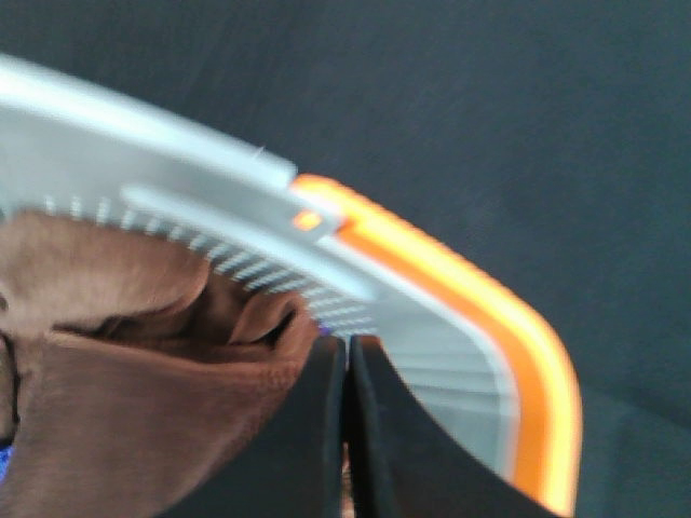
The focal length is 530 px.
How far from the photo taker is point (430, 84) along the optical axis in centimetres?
44.2

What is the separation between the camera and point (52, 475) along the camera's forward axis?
0.217 metres

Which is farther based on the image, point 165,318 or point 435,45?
point 435,45

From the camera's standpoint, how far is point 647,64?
0.587 meters

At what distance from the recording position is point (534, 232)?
0.476 metres

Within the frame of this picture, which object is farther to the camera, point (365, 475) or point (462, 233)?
point (462, 233)

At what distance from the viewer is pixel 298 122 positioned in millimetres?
381

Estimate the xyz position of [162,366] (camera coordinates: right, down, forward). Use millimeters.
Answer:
(-83, 60, 245)

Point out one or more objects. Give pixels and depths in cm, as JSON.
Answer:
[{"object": "towel", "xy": [129, 433], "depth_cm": 23.2}]

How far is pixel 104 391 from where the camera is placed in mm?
229

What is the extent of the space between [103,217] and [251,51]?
190 mm

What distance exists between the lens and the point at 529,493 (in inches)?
8.34

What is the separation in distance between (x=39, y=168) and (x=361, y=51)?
0.282 meters

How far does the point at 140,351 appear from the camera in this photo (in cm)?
25.1

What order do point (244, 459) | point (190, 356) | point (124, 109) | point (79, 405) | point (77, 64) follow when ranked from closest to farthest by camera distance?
point (244, 459) < point (124, 109) < point (79, 405) < point (190, 356) < point (77, 64)

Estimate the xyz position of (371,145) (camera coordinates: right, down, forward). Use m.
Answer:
(0.022, -0.069, 0.408)

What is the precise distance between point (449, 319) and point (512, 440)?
57 mm

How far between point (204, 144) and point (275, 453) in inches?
4.37
